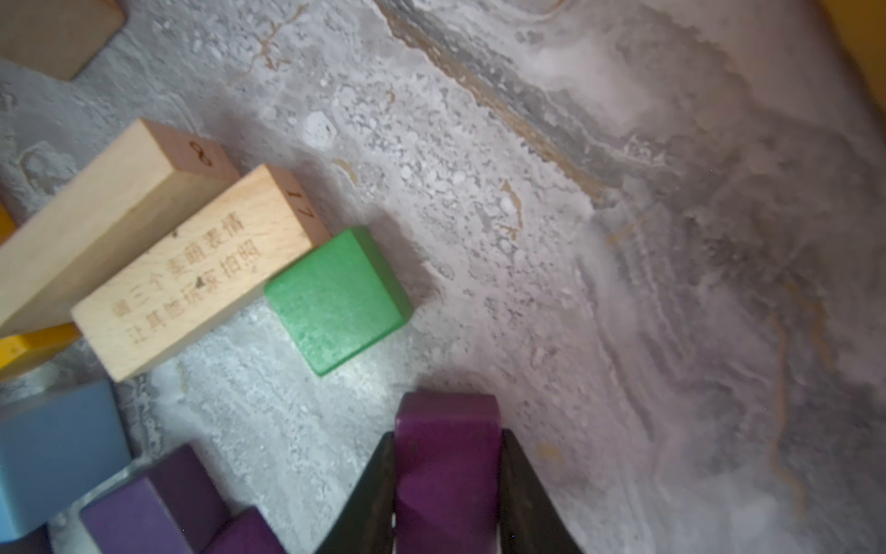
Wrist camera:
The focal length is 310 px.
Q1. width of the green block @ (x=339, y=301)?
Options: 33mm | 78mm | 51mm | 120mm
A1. 33mm

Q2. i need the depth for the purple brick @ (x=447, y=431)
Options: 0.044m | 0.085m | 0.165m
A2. 0.085m

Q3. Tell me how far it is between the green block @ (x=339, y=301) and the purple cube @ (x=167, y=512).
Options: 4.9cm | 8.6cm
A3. 8.6cm

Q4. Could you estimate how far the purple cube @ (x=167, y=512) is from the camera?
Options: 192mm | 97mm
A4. 97mm

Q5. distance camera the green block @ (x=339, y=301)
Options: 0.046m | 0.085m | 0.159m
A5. 0.085m

